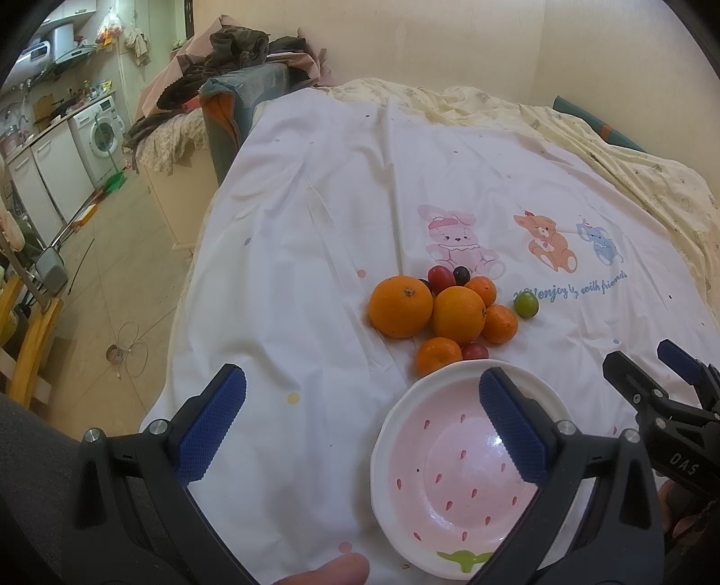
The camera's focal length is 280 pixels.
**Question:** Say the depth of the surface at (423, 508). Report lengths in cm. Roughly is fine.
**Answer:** About 16 cm from the camera.

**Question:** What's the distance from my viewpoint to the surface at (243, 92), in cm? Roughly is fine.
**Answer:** Maybe 34 cm.

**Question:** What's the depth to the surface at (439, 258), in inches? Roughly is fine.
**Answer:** I'd say 14 in.

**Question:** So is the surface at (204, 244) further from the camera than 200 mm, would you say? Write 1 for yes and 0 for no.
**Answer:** 1

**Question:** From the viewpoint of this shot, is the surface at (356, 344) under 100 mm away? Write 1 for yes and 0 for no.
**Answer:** 0

